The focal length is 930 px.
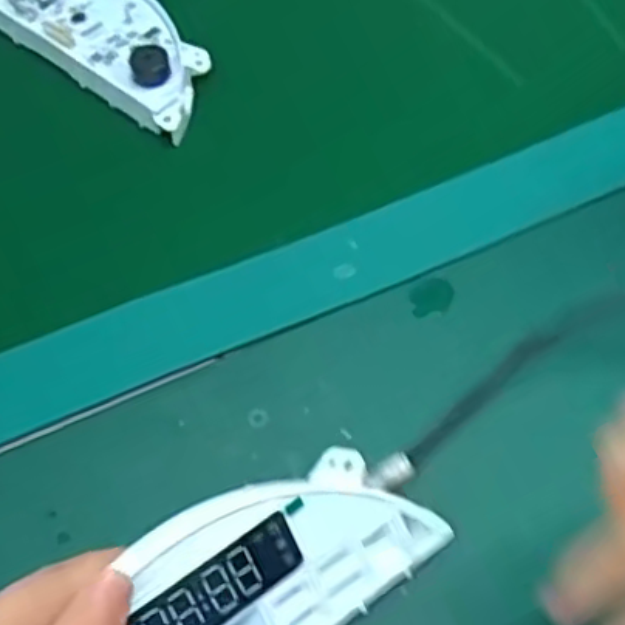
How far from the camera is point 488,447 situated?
37.1 cm

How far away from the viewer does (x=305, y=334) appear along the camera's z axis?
41.0cm

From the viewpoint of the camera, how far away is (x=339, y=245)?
1.447 ft

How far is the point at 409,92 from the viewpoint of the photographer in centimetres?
56.0

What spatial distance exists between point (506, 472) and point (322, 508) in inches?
3.42

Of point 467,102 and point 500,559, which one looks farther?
point 467,102

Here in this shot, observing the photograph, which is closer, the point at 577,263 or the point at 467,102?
the point at 577,263

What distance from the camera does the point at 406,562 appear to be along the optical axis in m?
0.34

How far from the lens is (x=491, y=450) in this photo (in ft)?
1.21

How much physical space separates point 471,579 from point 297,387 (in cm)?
10.8

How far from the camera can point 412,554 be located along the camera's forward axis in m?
0.34

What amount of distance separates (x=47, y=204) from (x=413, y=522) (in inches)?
30.12

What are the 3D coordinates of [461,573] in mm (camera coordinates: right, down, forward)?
(56, 98, 348)

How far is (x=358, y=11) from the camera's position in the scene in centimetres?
56.9

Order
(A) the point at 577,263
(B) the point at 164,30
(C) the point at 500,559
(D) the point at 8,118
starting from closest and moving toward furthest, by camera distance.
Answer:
(C) the point at 500,559 < (A) the point at 577,263 < (B) the point at 164,30 < (D) the point at 8,118

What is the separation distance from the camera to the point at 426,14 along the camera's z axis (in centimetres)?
56.0

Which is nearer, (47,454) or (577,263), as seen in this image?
(47,454)

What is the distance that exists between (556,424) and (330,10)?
30.9 centimetres

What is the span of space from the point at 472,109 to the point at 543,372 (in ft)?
0.67

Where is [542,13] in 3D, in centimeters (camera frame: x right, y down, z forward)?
(13.6, -17.7, 56.0)

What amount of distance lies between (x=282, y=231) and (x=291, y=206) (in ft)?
0.05

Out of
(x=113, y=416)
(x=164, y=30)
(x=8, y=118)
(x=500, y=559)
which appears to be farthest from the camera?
(x=8, y=118)

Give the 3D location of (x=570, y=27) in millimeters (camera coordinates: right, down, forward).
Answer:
(151, -167, 552)
